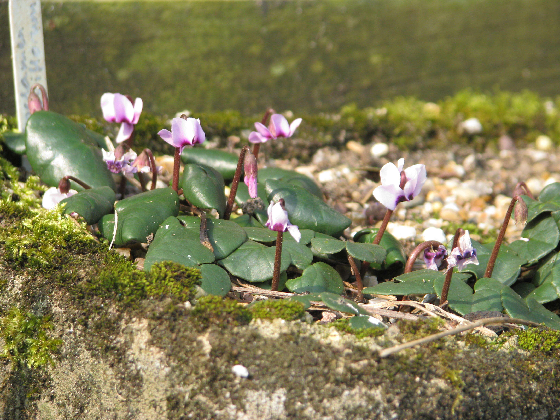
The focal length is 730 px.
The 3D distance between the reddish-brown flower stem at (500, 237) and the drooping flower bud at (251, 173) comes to 102 mm.
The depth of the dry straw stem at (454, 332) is 255 mm.
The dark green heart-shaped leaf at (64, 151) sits 322 mm from the camera.
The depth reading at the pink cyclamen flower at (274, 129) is 316 mm.
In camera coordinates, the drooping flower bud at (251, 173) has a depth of 292 mm.
